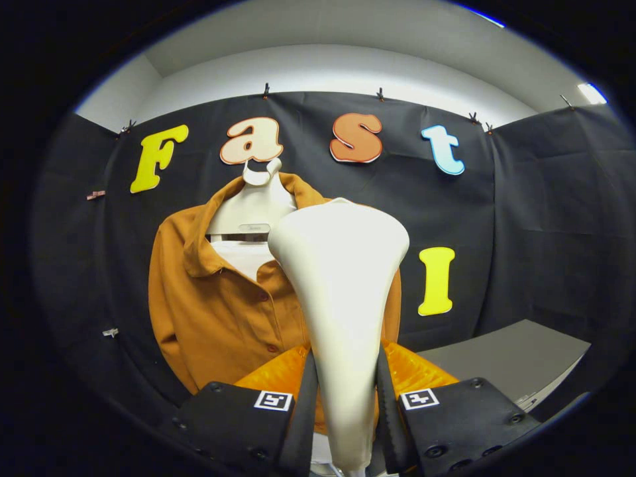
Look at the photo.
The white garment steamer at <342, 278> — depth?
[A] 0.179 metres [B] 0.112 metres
B
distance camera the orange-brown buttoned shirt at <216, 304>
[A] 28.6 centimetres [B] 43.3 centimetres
A
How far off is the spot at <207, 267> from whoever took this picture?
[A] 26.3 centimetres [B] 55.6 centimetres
A
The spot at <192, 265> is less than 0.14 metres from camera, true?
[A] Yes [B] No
B
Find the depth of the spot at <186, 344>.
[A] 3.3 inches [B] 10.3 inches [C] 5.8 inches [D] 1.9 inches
B
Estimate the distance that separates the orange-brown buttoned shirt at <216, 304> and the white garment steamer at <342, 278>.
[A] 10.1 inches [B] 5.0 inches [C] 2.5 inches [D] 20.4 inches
A
